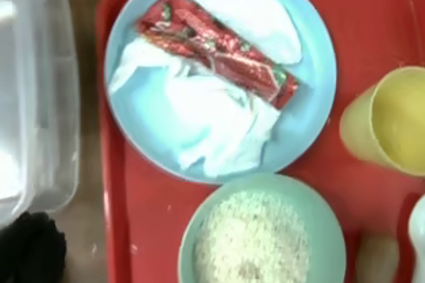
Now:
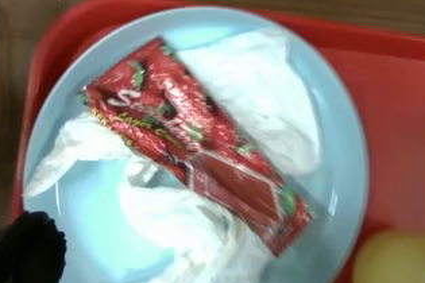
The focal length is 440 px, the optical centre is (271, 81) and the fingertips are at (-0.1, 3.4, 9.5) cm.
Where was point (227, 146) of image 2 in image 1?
[234, 48]
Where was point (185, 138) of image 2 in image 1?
[205, 47]
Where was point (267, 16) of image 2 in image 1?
out of view
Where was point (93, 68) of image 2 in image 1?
[136, 11]
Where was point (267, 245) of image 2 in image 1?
[272, 105]
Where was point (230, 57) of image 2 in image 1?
out of view
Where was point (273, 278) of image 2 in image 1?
[281, 138]
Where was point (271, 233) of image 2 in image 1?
[273, 97]
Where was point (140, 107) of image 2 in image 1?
[171, 31]
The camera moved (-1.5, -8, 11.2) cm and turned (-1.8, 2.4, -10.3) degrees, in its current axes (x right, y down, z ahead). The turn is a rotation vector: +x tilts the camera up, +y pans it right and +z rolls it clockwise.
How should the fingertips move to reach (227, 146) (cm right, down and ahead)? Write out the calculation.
Same point in image 1: (234, 48)
Lens distortion: small
Corrected for the turn = (234, 48) rotated by (1.8, -2.4, 10.3) degrees = (223, 26)
Disparity in y = 26 - 146 = -120 px
Pixels from centre = 26 - 81 = -55 px
Depth = (focal length * move down - pixels from centre * move ahead) / disparity = (440 * (-8) - (-55) * 11.2) / (-120) = (-3520 - (-616)) / (-120) = -2904 / (-120) = 24.2 cm
Right of the camera = (x - centre x) * depth / focal length = (227 - 271) * 24.2 / 440 = -2.4 cm
Down from the camera = (y - centre y) * depth / focal length = (146 - 81) * 24.2 / 440 = 3.6 cm
Offset = (right, down, depth) - fingertips = (-2.4, 3.6, 24.2) - (-0.1, 3.4, 9.5) = (-2.3, 0.2, 14.7) cm
Would the fingertips close on that exact spot? no
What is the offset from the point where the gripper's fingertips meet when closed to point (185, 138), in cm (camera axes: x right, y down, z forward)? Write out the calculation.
Same point in image 1: (205, 47)
Lens distortion: small
Corrected for the turn = (205, 47) rotated by (1.8, -2.4, 10.3) degrees = (194, 20)
Disparity in y = 20 - 138 = -118 px
Pixels from centre = 20 - 81 = -61 px
Depth = (focal length * move down - pixels from centre * move ahead) / disparity = (440 * (-8) - (-61) * 11.2) / (-118) = (-3520 - (-683.2)) / (-118) = -2836.8 / (-118) = 24.0 cm
Right of the camera = (x - centre x) * depth / focal length = (185 - 271) * 24.0 / 440 = -4.7 cm
Down from the camera = (y - centre y) * depth / focal length = (138 - 81) * 24.0 / 440 = 3.1 cm
Offset = (right, down, depth) - fingertips = (-4.7, 3.1, 24.0) - (-0.1, 3.4, 9.5) = (-4.6, -0.3, 14.5) cm
Would the fingertips close on that exact spot? no
